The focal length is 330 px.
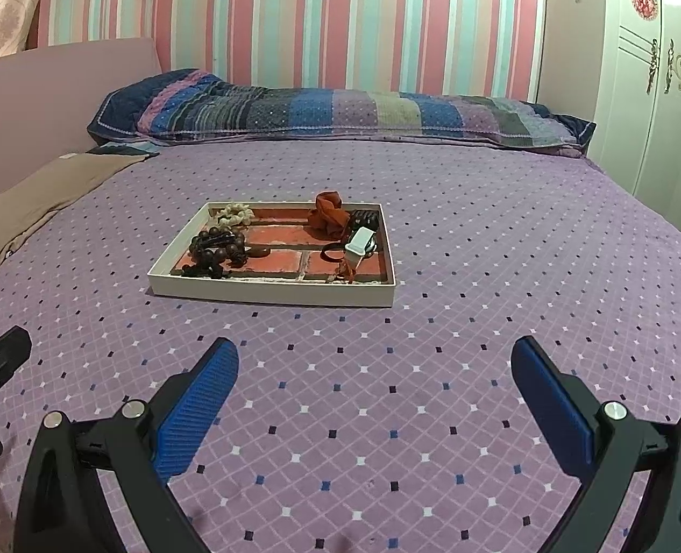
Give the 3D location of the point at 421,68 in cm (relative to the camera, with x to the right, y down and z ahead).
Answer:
(41.9, -110.7, 148.7)

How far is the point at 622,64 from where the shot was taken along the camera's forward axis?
2.699 feet

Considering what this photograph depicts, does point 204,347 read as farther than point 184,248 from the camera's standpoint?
No

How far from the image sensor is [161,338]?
13.74 inches

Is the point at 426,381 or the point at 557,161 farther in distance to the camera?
the point at 557,161

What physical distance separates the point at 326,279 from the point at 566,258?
1.385ft

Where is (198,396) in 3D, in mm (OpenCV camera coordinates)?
(-43, 36, 89)

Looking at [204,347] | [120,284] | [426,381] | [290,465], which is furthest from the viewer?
[120,284]

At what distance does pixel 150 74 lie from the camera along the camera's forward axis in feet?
4.622

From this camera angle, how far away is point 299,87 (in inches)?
58.96

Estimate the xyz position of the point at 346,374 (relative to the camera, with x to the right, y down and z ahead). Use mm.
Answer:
(5, 98, 323)

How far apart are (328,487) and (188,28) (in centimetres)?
213.9

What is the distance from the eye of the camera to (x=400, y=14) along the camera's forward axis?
131.5 cm

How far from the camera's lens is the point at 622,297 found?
39.3 centimetres

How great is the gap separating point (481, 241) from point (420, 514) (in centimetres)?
46.0

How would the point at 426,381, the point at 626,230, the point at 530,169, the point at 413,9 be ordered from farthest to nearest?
1. the point at 413,9
2. the point at 530,169
3. the point at 626,230
4. the point at 426,381

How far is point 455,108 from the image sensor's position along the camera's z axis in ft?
3.696

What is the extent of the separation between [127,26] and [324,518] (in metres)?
2.204

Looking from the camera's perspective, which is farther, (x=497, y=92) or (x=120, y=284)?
(x=497, y=92)

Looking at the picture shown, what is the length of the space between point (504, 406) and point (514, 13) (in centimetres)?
198.8

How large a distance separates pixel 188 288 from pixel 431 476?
35.4 centimetres

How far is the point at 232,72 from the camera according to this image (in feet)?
5.065

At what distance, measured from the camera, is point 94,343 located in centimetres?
32.6
